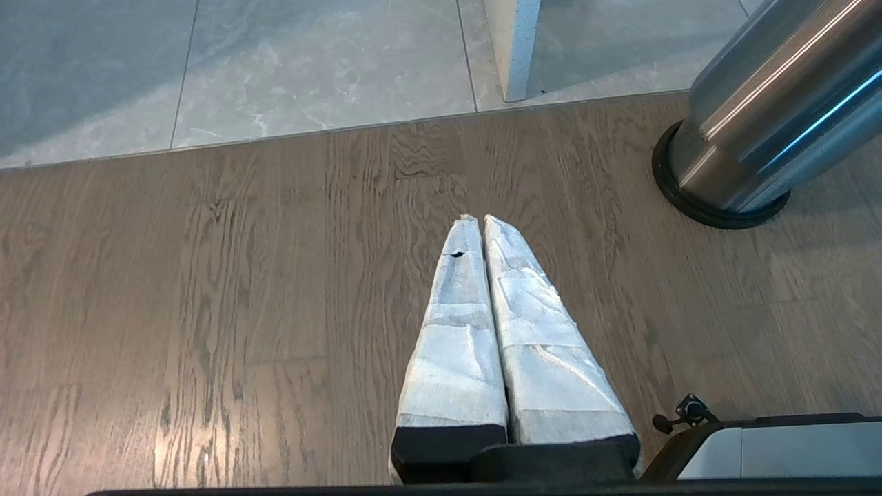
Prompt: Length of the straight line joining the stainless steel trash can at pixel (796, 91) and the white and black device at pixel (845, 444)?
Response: 385mm

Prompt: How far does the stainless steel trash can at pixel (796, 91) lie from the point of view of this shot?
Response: 517mm

